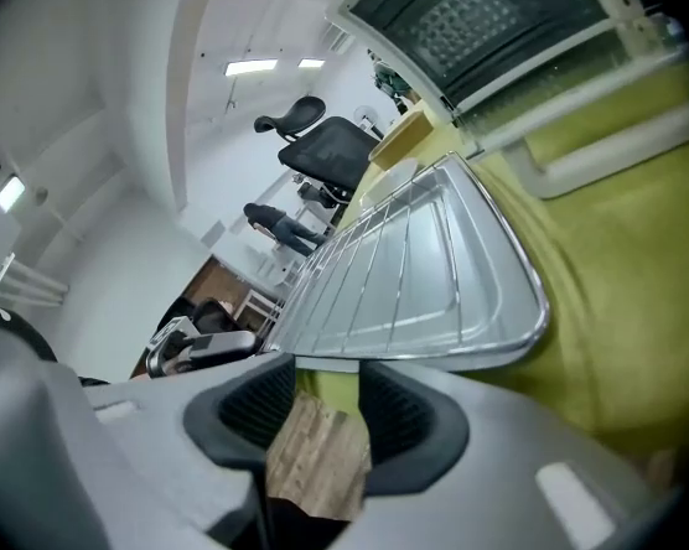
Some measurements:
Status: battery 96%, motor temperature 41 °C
In this image, is the spot at (222, 205) over 1.2 m away from the camera? Format: JSON -> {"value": true}
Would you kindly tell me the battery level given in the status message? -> The battery level is 96%.
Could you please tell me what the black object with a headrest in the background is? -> An office chair
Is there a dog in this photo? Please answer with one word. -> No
Is the tray near (424, 269) or the spot at (399, 128) the nearer one? Format: JSON -> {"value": "tray near (424, 269)"}
Work out how far the spot at (195, 291) is from the camera's viewpoint. I need it in m. Format: JSON -> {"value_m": 1.98}
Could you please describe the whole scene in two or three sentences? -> A gripper with dark ridged fingertips is close to a metal tray with a wire rack, resting on a yellow-green surface beside an appliance with a light-coloured handle. The view is tilted, and behind the tray are a black office chair and a person in a dark top leaning over in a white-walled room. Part of a wood-patterned surface shows between the fingertips.
